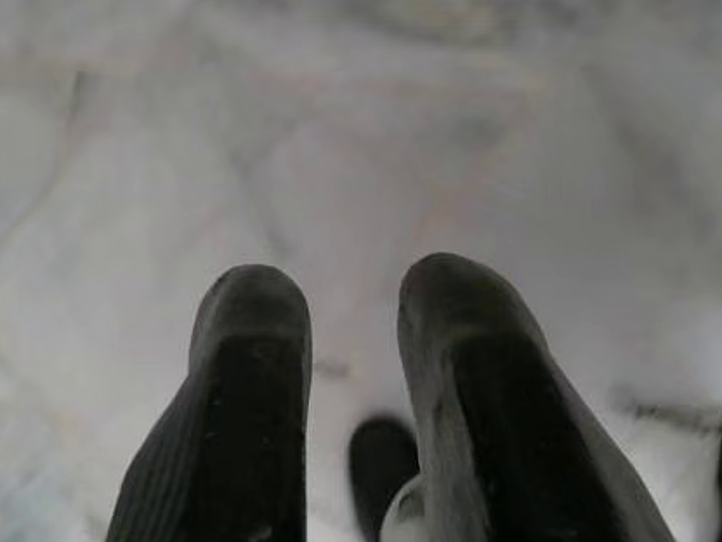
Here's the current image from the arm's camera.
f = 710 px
Query: Find out if the spot at (306, 171) is farther than 0.3 m from the camera
Write 1 for yes and 0 for no.
Result: 1
Query: Find out if the spot at (688, 416) is farther than 1 m from the camera
Write 1 for yes and 0 for no.
Result: 0
Query: Find out if the pale floor located at (92, 112) is farther than 0.33 m from the camera
Write 1 for yes and 0 for no.
Result: 1
Query: Find out if the spot at (269, 179) is farther than 0.5 m from the camera
Write 1 for yes and 0 for no.
Result: 1
Query: Find out if the spot at (337, 103) is farther than 1 m from the camera
Write 1 for yes and 0 for no.
Result: 0
Query: Find out if the spot at (120, 80) is farther than 0.55 m from the camera
Write 1 for yes and 0 for no.
Result: 1
